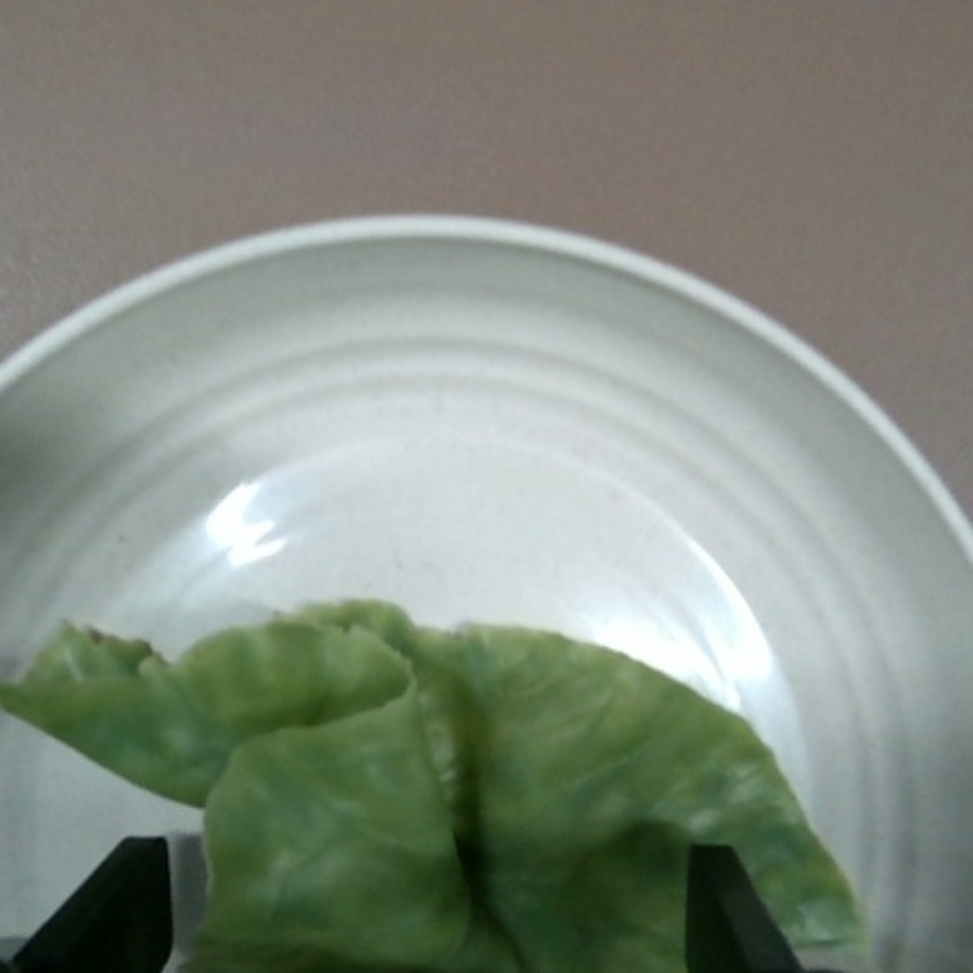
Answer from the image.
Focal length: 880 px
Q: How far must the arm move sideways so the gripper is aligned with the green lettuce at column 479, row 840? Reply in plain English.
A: Approximately 0.4 inches to the right.
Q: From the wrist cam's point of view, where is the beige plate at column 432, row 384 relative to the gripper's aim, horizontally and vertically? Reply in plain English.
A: Translate 0.1 inches to the right and 3.6 inches up.
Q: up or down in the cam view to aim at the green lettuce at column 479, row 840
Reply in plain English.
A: It's up.
